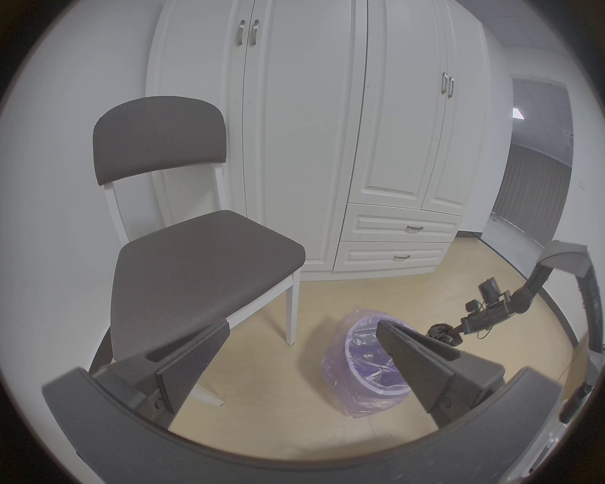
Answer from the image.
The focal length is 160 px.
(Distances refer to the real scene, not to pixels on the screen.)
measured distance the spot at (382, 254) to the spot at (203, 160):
87.7 centimeters.
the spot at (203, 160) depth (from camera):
41.6 centimeters.
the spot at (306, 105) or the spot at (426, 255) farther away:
The spot at (426, 255).
